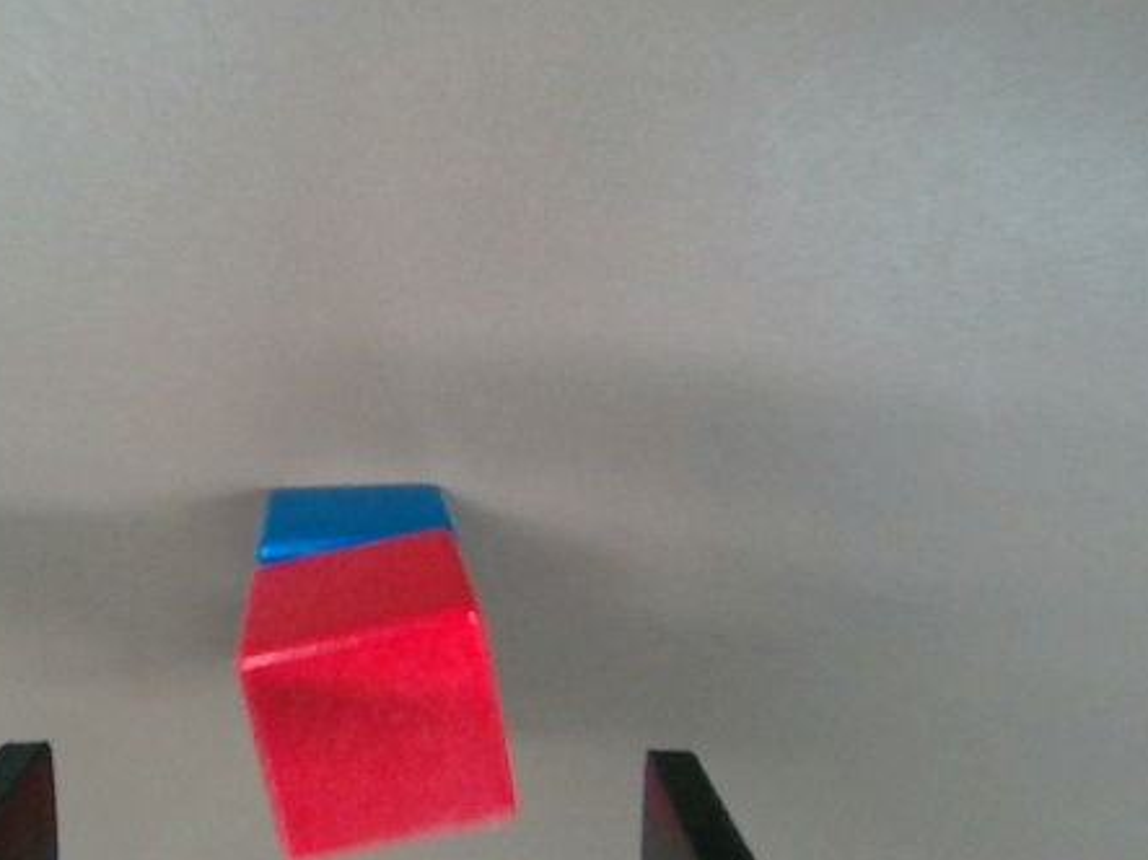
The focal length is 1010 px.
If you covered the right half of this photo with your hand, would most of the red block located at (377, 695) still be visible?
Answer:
Yes
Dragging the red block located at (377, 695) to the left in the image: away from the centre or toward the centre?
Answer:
Away from the centre
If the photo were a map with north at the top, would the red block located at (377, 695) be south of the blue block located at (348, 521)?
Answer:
Yes
